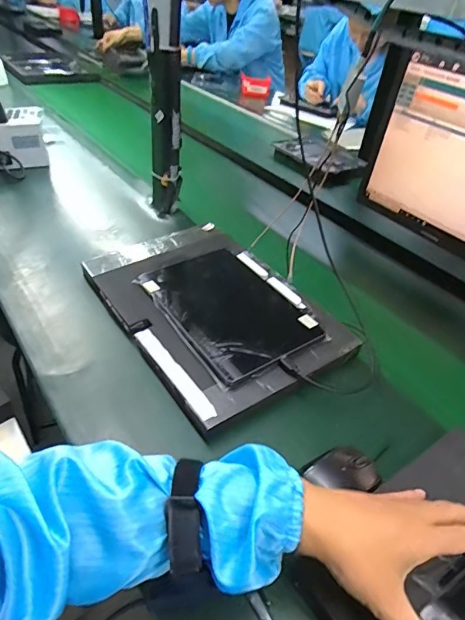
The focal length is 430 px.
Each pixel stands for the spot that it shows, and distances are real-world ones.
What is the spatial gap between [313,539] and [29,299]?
54.3 cm

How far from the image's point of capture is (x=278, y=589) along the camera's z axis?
0.39 m

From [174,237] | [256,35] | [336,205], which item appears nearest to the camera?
[174,237]

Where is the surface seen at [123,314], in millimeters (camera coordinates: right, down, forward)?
(-158, 6, 618)

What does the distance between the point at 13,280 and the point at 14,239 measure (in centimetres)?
12.7

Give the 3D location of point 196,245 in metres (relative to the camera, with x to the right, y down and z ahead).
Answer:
(-0.063, -0.115, 0.759)

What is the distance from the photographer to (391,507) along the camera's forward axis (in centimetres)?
36.1

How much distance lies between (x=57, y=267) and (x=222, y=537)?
1.826 feet

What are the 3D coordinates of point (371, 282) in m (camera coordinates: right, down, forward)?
(0.294, -0.058, 0.901)

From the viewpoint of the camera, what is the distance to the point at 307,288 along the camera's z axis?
39.62 inches

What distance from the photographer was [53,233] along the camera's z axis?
81.6 cm

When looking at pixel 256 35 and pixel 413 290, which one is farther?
pixel 256 35

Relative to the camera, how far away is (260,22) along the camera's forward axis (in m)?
1.84

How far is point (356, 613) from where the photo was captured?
371mm

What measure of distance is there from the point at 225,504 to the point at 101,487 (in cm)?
9.1

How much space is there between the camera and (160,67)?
0.71m

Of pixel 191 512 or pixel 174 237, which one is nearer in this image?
pixel 191 512

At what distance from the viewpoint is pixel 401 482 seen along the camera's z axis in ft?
1.44

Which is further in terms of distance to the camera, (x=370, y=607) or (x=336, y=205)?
(x=336, y=205)

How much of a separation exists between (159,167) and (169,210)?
8.5cm

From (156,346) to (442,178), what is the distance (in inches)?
22.75

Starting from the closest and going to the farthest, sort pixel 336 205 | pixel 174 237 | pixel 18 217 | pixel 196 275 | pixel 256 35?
1. pixel 196 275
2. pixel 174 237
3. pixel 18 217
4. pixel 336 205
5. pixel 256 35

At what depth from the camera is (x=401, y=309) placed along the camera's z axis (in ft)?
2.90
